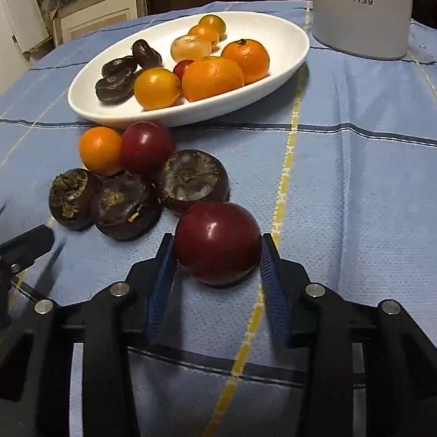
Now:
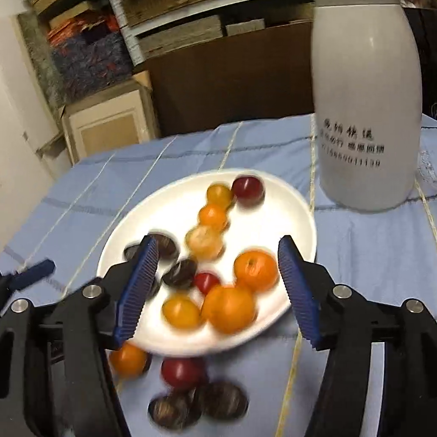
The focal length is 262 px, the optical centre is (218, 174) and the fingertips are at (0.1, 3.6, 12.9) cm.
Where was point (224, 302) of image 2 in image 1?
[208, 67]
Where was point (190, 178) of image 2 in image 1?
[180, 20]
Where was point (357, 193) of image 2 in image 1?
[350, 32]
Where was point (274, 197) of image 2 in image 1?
[267, 27]
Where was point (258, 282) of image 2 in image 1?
[248, 63]
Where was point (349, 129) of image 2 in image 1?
out of view
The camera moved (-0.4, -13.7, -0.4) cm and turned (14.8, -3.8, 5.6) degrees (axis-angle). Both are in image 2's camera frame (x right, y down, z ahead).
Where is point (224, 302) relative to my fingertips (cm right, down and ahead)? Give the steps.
In image 1: (208, 67)
Lens distortion: too large to triangulate
Depth ≈ 19.7 cm
Right of the camera ≈ 0.4 cm
Down from the camera ≈ 10.4 cm
From the fingertips = (right, down, depth) − fingertips = (0.4, 10.4, 19.7) − (0.1, 3.6, 12.9) = (0.3, 6.8, 6.8) cm
Between the fingers? no
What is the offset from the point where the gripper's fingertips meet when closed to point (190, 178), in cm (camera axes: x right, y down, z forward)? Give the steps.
In image 1: (180, 20)
Lens distortion: too large to triangulate
Depth ≈ 38.4 cm
Right of the camera = (x − centre x) × depth / focal length = (190 − 218) × 38.4 / 262 = -4.1 cm
Down from the camera = (y − centre y) × depth / focal length = (178 − 174) × 38.4 / 262 = 0.6 cm
From the fingertips = (right, down, depth) − fingertips = (-4.1, 0.6, 38.4) − (0.1, 3.6, 12.9) = (-4.2, -3.0, 25.5) cm
Between the fingers? no
